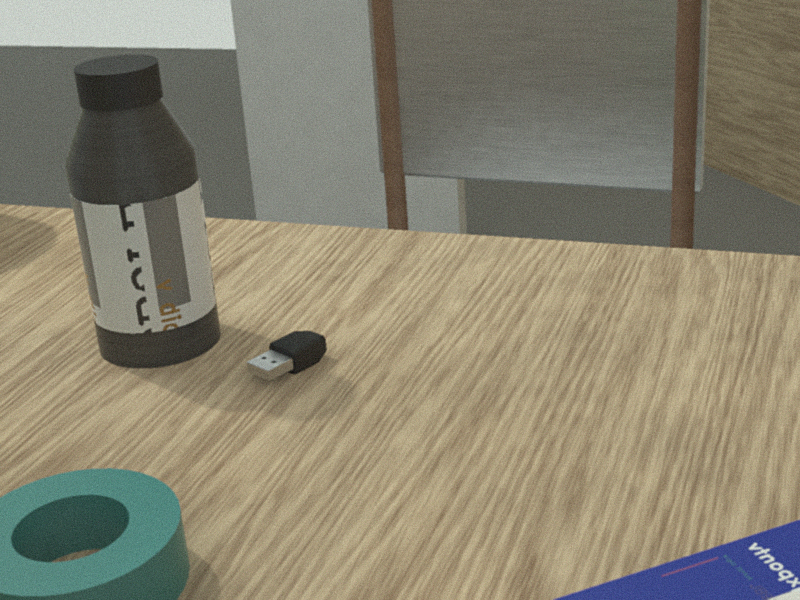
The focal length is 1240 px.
Operator: Give the depth of the USB stick at (289, 355) relative to the camera. Give it in centimetres. Just the number.
Robot: 45.3
Operator: what is distance of the bottle at (140, 218) to the camera
Give it in centimetres. Just the number.
Robot: 44.4
Operator: Depth reading at the spot at (56, 292), in centimetres? Just the number.
Robot: 54.2
Operator: What is the distance between the camera and the spot at (386, 312), in centimetres? Just the number.
Robot: 50.1
Operator: Tell me how far into the scene the spot at (647, 82) sits, measured from the camera. Give it in centimetres. Just the number.
Robot: 147.5
Operator: How far is the spot at (244, 66) from where the picture was taken, in centimetres? Just the number.
Robot: 275.9
